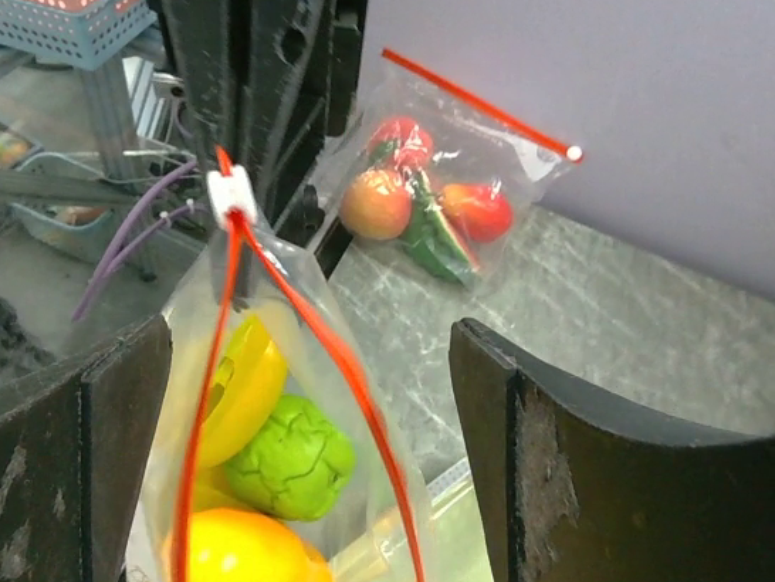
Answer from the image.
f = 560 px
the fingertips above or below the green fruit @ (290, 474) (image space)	above
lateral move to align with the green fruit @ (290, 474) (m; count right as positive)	-0.018
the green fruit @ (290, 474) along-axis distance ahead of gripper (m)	0.012
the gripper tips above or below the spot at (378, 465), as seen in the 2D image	above
